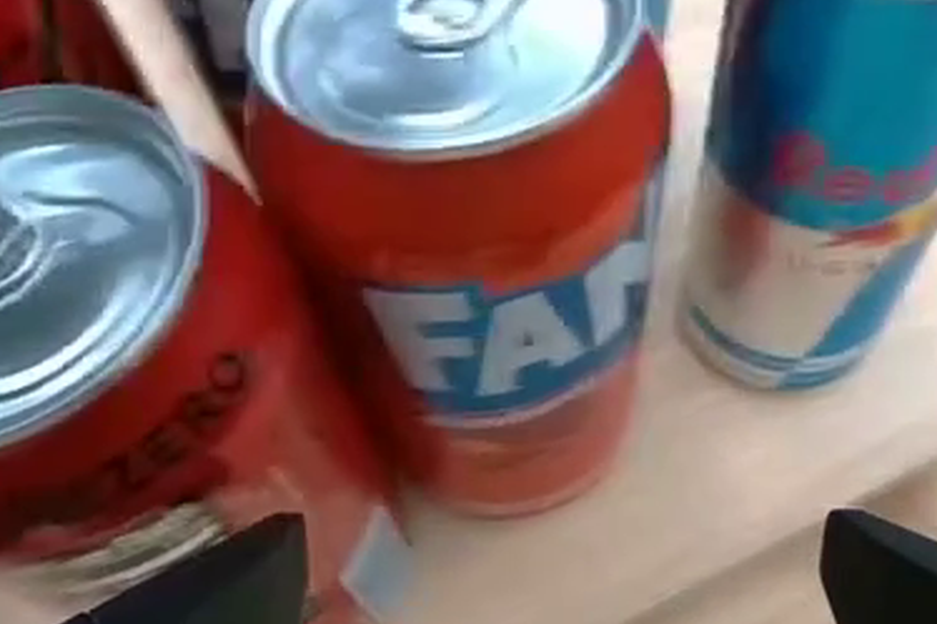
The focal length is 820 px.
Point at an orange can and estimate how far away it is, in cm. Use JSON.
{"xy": [462, 104], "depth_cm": 10.5}
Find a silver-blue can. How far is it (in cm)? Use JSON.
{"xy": [880, 36], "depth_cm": 12.2}
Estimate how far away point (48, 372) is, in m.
0.088
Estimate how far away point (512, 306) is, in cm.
12.3
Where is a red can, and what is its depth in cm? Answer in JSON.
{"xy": [33, 337], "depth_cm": 9.1}
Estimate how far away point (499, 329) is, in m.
0.128
